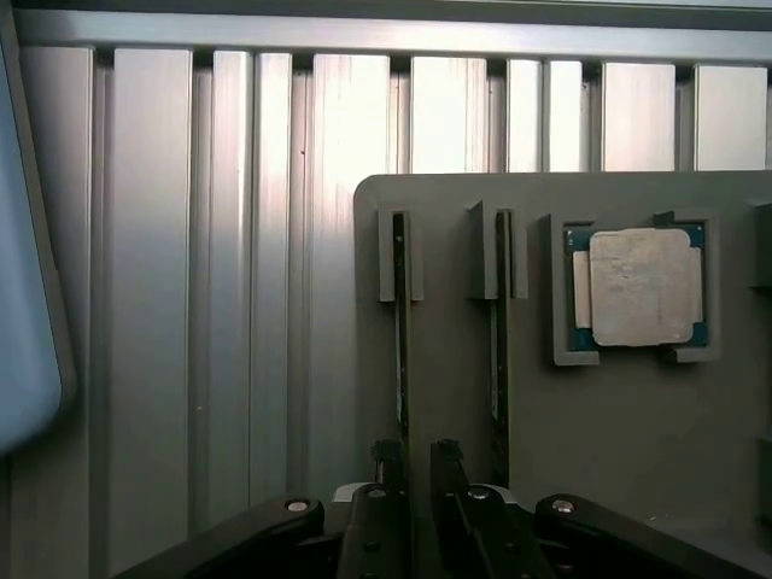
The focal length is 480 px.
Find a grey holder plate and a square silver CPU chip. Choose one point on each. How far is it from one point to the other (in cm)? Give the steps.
Grey holder plate: at (465, 398), depth ≈ 18.5 cm
Square silver CPU chip: at (639, 288), depth ≈ 17.4 cm
Difference across the image ≈ 7.6 cm
Depth difference = 18.5 − 17.4 = 1.1 cm
Total distance = √(difference across the image² + depth difference²) = √(7.6² + 1.1²) = 7.7 cm
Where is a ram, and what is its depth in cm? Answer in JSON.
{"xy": [401, 363], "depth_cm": 17.7}
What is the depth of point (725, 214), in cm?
18.9
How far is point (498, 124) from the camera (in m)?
0.197
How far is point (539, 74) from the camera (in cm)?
19.6
